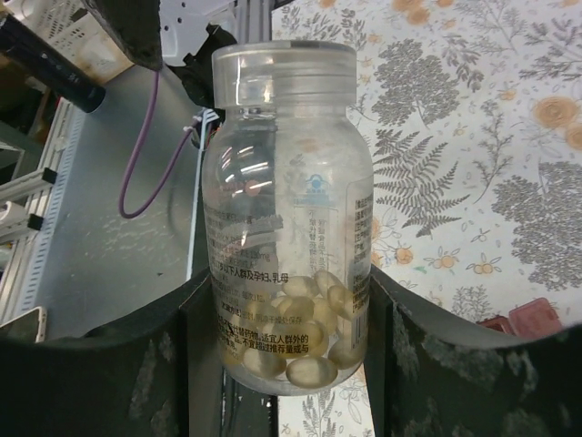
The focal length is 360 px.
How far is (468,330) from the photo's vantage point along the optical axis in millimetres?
75

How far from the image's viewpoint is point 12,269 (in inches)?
27.05

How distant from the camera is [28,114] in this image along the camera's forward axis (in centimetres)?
230.4

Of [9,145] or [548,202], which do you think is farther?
[9,145]

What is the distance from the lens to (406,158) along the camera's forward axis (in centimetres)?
42.7

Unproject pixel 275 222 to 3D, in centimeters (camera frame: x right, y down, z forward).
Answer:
(-0.5, 0.0, 9.0)

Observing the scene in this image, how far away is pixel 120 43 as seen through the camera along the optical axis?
0.369 ft

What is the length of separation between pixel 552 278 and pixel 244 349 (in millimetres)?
334

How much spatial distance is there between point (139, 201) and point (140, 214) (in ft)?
0.089

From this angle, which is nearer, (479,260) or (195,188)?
(479,260)

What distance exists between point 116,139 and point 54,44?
0.951 ft

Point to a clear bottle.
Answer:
(285, 210)

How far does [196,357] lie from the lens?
0.096m

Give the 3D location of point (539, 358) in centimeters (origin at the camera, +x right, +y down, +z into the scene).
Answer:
(2.8, 1.5, 4.0)

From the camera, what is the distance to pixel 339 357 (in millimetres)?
102

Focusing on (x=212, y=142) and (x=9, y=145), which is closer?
(x=212, y=142)

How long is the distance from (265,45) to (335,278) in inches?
2.35

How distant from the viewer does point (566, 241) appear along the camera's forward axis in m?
0.327
